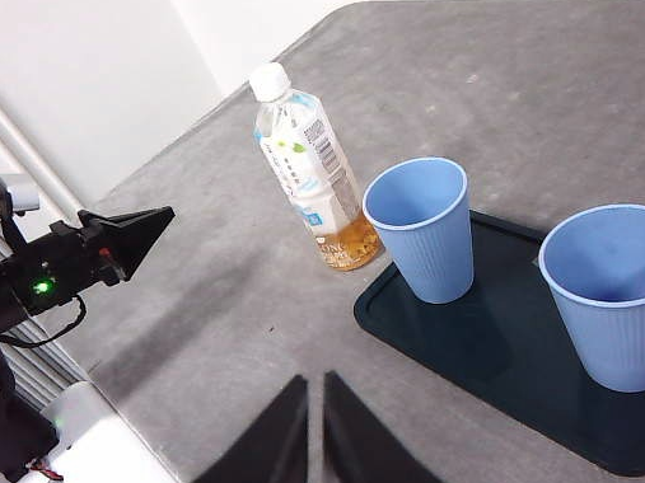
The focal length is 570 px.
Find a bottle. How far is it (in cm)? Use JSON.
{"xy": [295, 136], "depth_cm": 47.5}
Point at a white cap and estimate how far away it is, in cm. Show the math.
Pixel: (270, 81)
Edges: (261, 65), (277, 97)
Size in the image = √((277 - 261)² + (97 - 65)²) = 36 px
Physical size ≈ 3.0 cm
Distance = focal length · physical size / size in the image = 570 · 3.0 / 36 = 47.5 cm
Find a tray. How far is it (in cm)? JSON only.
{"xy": [499, 342], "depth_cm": 44.7}
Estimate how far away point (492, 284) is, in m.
0.489
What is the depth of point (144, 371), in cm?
58.2
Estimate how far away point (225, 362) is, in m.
0.547
